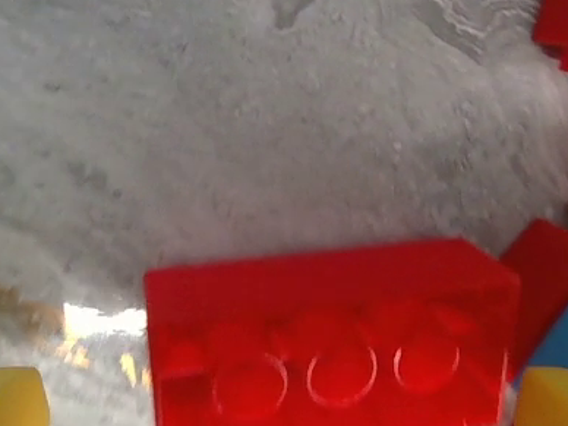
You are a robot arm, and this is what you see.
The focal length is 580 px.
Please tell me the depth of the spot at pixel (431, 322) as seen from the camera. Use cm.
10.3
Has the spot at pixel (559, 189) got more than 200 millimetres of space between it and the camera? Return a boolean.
False
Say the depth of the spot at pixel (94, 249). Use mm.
104
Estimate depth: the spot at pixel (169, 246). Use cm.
10.8
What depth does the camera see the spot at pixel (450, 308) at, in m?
0.104
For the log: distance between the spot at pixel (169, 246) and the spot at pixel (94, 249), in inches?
0.5
